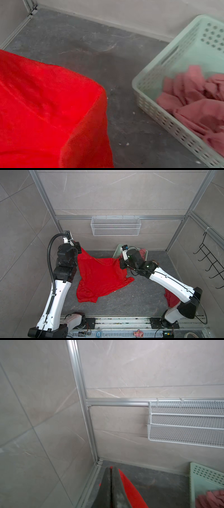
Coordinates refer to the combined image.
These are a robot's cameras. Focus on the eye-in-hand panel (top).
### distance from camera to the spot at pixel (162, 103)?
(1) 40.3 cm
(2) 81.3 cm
(1) 40.3 cm

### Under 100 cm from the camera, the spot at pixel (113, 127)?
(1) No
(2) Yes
(2) Yes

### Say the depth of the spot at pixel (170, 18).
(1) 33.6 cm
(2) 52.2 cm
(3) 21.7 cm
(2) 52.2 cm

